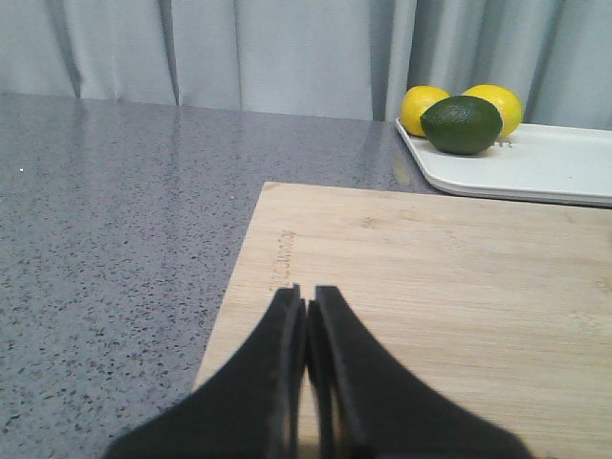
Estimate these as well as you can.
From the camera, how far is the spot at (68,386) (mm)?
Around 195 mm.

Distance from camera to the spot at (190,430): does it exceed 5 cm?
Yes

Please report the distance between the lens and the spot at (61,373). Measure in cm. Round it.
The depth is 20 cm.

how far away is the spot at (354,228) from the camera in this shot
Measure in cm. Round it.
About 31 cm.

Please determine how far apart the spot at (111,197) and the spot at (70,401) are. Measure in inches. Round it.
~8 in

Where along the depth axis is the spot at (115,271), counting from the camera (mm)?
The camera is 276 mm from the spot at (115,271).

